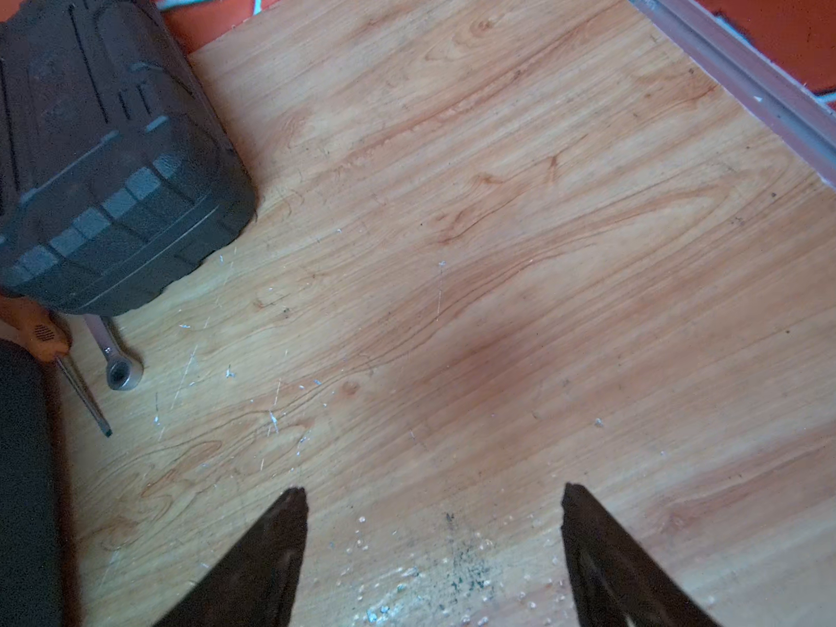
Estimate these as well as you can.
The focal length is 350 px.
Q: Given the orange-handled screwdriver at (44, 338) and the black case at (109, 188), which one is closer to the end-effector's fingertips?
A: black case
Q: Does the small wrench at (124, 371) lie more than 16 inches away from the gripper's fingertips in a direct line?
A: no
